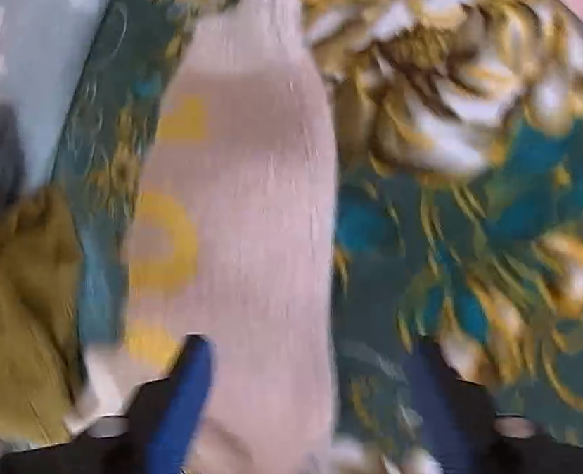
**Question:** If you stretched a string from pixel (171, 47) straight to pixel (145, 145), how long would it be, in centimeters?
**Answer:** 8.1 cm

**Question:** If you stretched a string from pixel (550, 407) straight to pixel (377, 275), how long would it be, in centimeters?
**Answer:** 11.3 cm

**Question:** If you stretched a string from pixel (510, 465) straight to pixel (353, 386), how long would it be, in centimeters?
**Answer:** 16.6 cm

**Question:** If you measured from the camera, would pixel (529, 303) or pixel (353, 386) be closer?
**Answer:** Pixel (529, 303)

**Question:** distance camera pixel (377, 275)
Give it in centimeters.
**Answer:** 22.0 cm

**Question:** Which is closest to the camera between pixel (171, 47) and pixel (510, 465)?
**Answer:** Pixel (510, 465)

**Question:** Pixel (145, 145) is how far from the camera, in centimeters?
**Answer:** 32.7 cm

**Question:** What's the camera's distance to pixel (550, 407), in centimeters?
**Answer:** 16.9 cm

